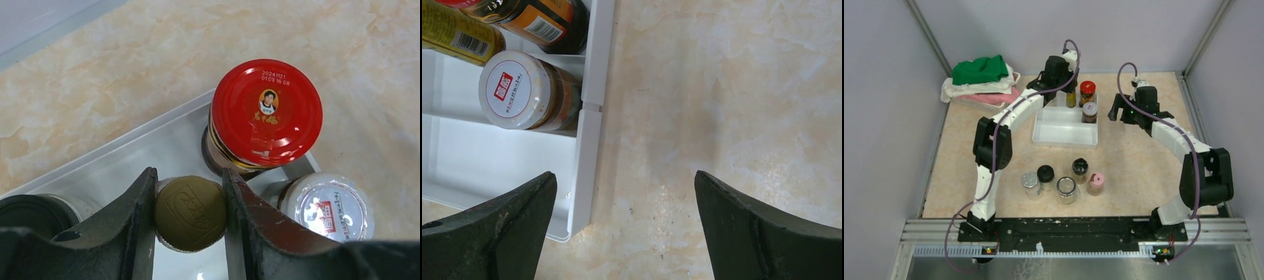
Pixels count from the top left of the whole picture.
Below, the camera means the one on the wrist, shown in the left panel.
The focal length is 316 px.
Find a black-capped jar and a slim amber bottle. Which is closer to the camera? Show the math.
Black-capped jar: pixel (27, 212), depth ≈ 19.5 cm
Slim amber bottle: pixel (190, 215), depth ≈ 12.0 cm
Comparison: 12.0 < 19.5
Closer to the camera: slim amber bottle
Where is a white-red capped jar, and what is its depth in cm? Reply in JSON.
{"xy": [328, 206], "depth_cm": 21.3}
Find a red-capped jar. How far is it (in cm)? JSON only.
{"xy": [267, 111], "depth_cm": 18.4}
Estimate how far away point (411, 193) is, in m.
0.32
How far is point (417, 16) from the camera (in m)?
0.36
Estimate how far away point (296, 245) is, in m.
0.06
